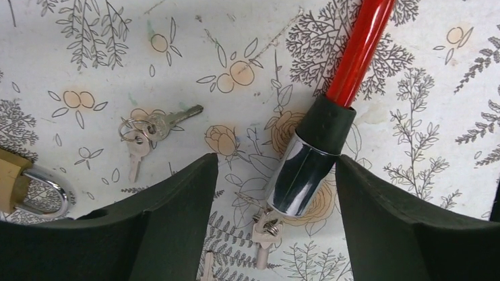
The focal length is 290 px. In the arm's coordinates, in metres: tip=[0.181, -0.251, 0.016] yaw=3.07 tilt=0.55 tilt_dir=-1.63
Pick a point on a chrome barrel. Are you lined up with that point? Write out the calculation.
Chrome barrel: pixel (304, 173)
Going straight down, the gripper lands at: (276, 158)
Gap right in the image ~ 0.013 m
Gap up in the image ~ -0.003 m
Image right, in the arm's axes = (cos(yaw), sin(yaw)) = (cos(3.07), sin(3.07)) = (-0.997, 0.072)
Image up, in the arm's axes = (-sin(yaw), cos(yaw)) = (-0.072, -0.997)
Move = gap right * image right + gap up * image up = 0.013 * (-0.997, 0.072) + (-0.003) * (-0.072, -0.997) = (-0.013, 0.004) m
New position = tip + move = (0.181, -0.251) + (-0.013, 0.004) = (0.168, -0.247) m
Length of the move = sqrt((-0.013)**2 + 0.004**2) = 0.014 m
Lined up (within 0.02 m)? 0.014 < 0.02, so yes
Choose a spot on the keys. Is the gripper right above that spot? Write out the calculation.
Keys: pixel (149, 129)
Going straight down, the gripper lands at: (276, 158)
Gap right in the image ~ -0.067 m
Gap up in the image ~ 0.013 m
Image right, in the arm's axes = (cos(yaw), sin(yaw)) = (cos(3.07), sin(3.07)) = (-0.997, 0.072)
Image up, in the arm's axes = (-sin(yaw), cos(yaw)) = (-0.072, -0.997)
Move = gap right * image right + gap up * image up = -0.067 * (-0.997, 0.072) + 0.013 * (-0.072, -0.997) = (0.066, -0.018) m
New position = tip + move = (0.181, -0.251) + (0.066, -0.018) = (0.247, -0.269) m
Length of the move = sqrt(0.066**2 + (-0.018)**2) = 0.068 m
Lined up (within 0.02 m)? 0.068 >= 0.02, so no
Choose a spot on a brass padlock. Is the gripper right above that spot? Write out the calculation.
Brass padlock: pixel (24, 182)
Going straight down, the gripper lands at: (276, 158)
Gap right in the image ~ -0.146 m
Gap up in the image ~ -0.020 m
Image right, in the arm's axes = (cos(yaw), sin(yaw)) = (cos(3.07), sin(3.07)) = (-0.997, 0.072)
Image up, in the arm's axes = (-sin(yaw), cos(yaw)) = (-0.072, -0.997)
Move = gap right * image right + gap up * image up = -0.146 * (-0.997, 0.072) + (-0.020) * (-0.072, -0.997) = (0.147, 0.009) m
New position = tip + move = (0.181, -0.251) + (0.147, 0.009) = (0.328, -0.242) m
Length of the move = sqrt(0.147**2 + 0.009**2) = 0.147 m
Lined up (within 0.02 m)? 0.147 >= 0.02, so no
